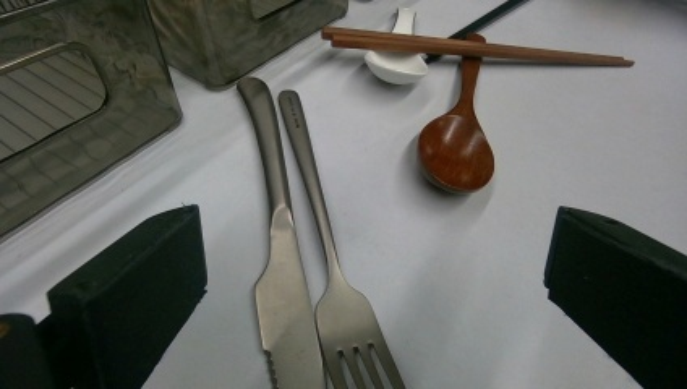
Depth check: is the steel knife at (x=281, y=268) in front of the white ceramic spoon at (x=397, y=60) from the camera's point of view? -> yes
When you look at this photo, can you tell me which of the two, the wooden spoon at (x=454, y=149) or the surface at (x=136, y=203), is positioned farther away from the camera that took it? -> the wooden spoon at (x=454, y=149)
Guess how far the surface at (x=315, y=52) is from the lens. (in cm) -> about 25.3 centimeters
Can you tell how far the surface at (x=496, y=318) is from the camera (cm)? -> about 14.5 centimeters
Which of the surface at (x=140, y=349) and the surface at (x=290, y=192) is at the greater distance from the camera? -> the surface at (x=290, y=192)
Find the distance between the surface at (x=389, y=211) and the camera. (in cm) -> about 17.3 centimeters
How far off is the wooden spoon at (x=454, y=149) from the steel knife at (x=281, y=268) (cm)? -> about 11.0 centimeters
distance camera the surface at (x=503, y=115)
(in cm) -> about 22.9 centimeters
